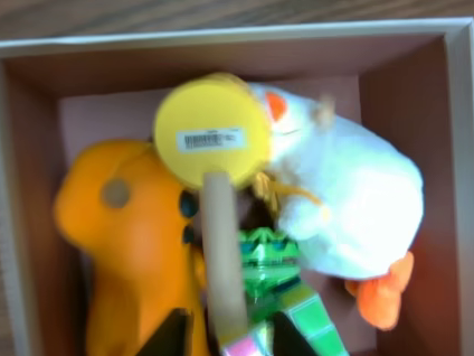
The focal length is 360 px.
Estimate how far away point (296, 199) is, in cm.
17.3
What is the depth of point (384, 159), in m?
0.167
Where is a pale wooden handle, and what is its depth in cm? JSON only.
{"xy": [218, 198], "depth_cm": 16.4}
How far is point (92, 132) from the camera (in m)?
0.213
